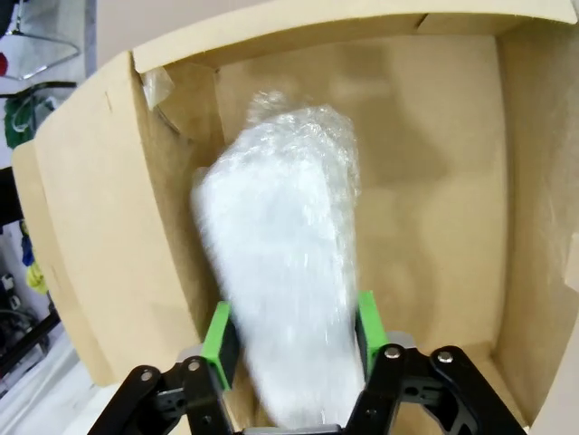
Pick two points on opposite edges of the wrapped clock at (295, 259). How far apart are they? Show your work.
True size ≈ 6.0 cm
Opposite edges: (210, 262), (354, 258)
Size in the image = √((354 − 210)² + (262 − 258)²) = 144 px
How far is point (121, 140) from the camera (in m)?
0.123
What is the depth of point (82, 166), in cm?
14.9
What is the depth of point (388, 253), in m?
0.207
